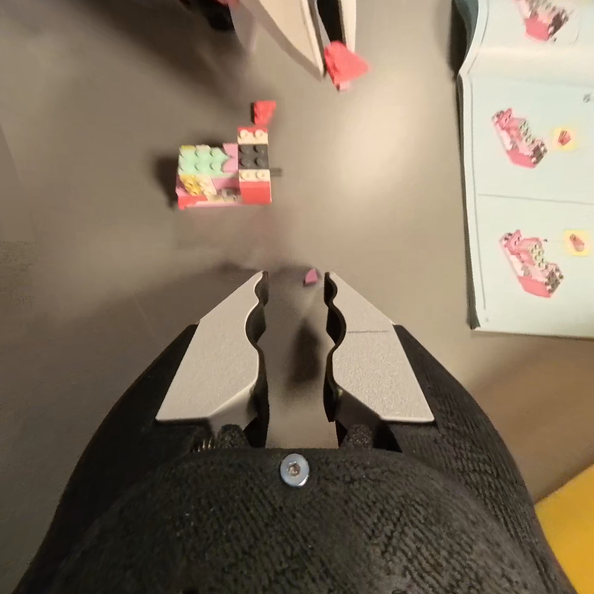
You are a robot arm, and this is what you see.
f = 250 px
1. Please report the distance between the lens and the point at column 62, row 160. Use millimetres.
About 166 mm
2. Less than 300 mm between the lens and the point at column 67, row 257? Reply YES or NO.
YES
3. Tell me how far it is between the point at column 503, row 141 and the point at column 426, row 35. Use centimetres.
About 10.8 cm
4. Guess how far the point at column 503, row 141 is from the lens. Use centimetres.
About 18.3 cm
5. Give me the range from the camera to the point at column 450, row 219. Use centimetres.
About 17.2 cm
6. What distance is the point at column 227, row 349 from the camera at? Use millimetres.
About 84 mm
